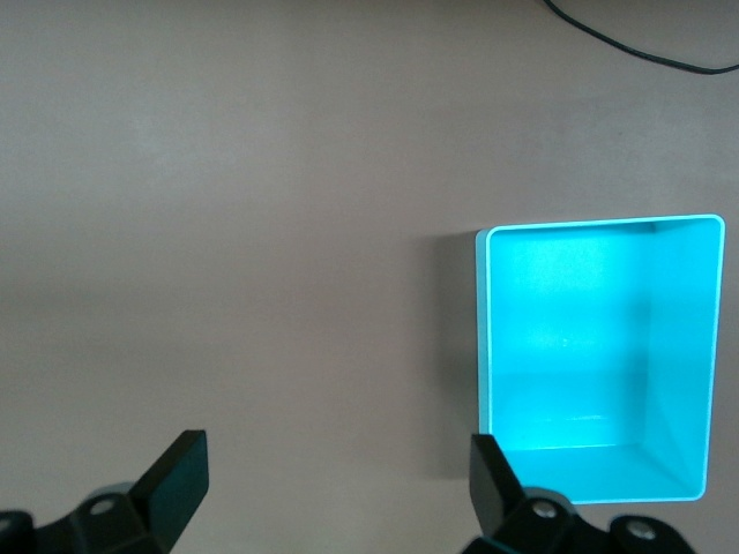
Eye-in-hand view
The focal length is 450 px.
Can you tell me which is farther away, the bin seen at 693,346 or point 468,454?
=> Point 468,454
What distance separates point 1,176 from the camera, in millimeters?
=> 545 millimeters
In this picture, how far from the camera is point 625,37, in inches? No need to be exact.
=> 20 inches
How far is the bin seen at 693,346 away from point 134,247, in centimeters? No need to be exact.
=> 67 centimeters
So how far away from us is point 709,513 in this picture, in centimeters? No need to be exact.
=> 60 centimeters
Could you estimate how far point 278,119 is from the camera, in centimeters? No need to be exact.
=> 53 centimeters
